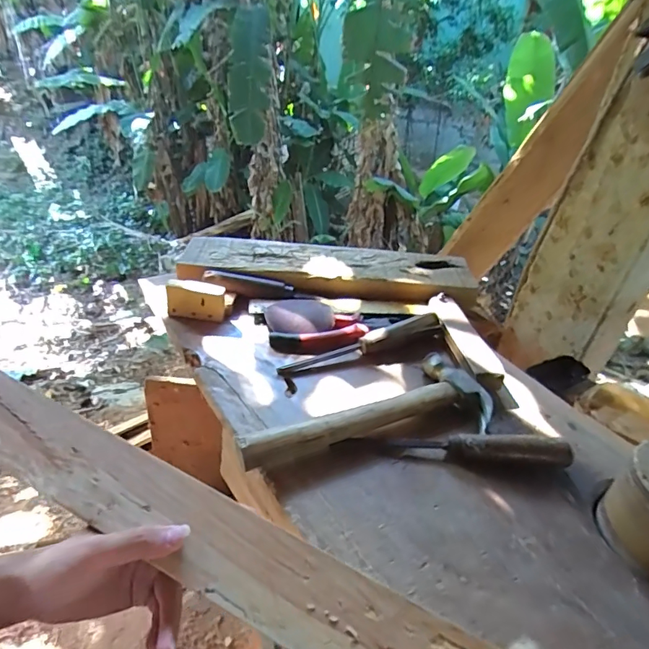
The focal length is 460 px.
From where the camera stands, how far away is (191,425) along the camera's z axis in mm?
1083

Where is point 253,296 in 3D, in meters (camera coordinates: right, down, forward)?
(-0.103, -0.041, 0.673)

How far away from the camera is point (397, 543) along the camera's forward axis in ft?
1.29

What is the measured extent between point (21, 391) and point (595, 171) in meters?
0.78

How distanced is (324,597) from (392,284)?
468 mm

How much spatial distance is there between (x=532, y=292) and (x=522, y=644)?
643 mm

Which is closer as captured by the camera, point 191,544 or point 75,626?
point 191,544

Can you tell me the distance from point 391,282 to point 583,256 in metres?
0.31

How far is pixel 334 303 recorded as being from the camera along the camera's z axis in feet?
2.23

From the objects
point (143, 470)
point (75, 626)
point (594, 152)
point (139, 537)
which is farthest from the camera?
point (75, 626)

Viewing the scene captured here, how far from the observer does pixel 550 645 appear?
1.110 feet

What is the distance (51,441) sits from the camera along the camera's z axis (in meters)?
0.38

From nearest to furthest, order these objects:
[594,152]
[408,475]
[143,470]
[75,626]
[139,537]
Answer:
[139,537], [143,470], [408,475], [594,152], [75,626]

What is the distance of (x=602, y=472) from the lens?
0.47 meters

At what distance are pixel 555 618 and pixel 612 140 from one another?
2.051 feet

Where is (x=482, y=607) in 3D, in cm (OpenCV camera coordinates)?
(12.1, 21.6, 35.6)

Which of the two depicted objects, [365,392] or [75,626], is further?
[75,626]

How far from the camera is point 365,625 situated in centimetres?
30.2

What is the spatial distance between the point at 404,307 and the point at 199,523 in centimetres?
44.0

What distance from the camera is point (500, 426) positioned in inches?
20.28

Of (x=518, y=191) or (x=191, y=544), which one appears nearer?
(x=191, y=544)

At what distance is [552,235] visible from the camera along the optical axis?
2.531 ft

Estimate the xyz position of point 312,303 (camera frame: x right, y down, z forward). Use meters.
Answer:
(-0.017, -0.031, 0.670)
